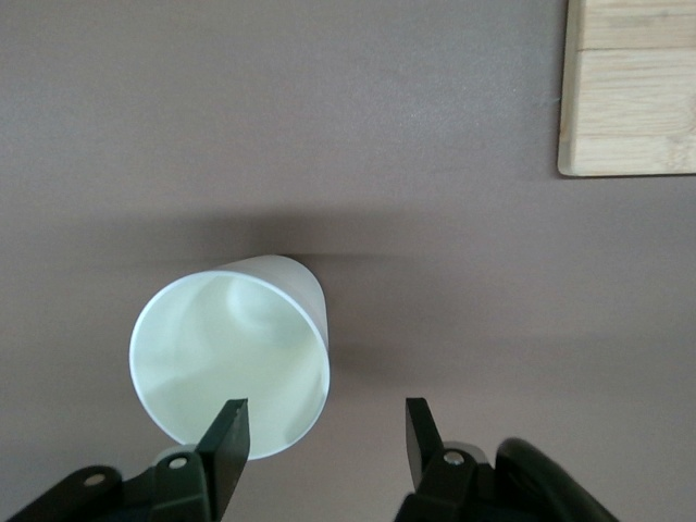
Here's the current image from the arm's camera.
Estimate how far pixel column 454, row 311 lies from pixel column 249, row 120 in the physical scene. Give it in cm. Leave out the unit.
14.6
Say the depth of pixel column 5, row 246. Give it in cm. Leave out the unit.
22.9
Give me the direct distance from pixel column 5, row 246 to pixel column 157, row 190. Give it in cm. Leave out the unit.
9.3
